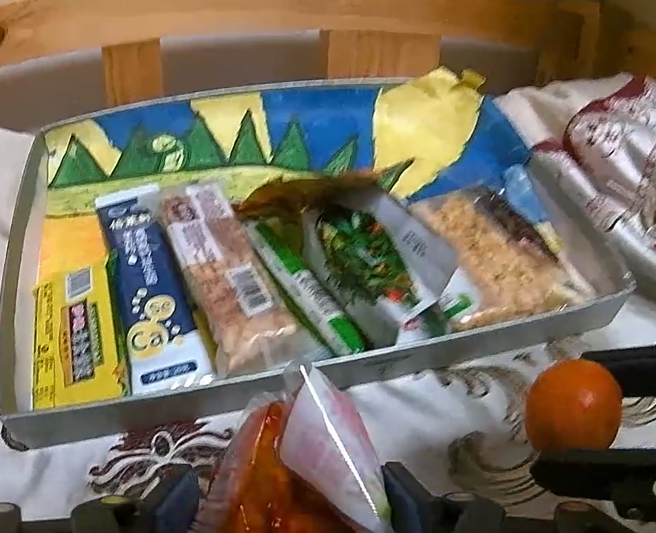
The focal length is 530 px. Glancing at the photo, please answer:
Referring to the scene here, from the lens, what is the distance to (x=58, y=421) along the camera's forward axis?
20.5cm

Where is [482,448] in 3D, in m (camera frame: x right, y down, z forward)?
(0.073, 0.082, 0.227)

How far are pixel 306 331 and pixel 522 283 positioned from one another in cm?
13.1

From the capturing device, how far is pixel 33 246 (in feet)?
0.985

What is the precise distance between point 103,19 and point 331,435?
1.186 feet

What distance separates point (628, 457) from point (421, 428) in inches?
5.09

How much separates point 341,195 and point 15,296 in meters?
0.191

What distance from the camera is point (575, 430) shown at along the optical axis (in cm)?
13.6

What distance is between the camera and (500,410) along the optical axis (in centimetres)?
24.3

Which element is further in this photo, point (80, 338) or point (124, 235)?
point (124, 235)

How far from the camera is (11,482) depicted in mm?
194

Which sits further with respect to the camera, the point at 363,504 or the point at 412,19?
the point at 412,19

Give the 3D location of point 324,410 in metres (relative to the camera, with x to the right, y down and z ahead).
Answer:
(-0.001, 0.037, 0.134)

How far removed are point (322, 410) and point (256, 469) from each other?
2.4 centimetres

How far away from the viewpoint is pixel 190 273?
26.6 cm

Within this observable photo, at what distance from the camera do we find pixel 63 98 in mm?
369

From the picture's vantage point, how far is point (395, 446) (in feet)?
0.749

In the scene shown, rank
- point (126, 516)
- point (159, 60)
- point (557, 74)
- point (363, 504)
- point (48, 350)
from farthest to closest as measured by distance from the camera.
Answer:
point (557, 74), point (159, 60), point (48, 350), point (363, 504), point (126, 516)

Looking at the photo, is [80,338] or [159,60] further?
[159,60]

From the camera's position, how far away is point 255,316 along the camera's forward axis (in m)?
0.246

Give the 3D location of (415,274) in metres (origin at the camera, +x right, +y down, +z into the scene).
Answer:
(0.042, 0.003, 0.252)

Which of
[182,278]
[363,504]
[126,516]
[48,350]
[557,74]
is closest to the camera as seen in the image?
[126,516]
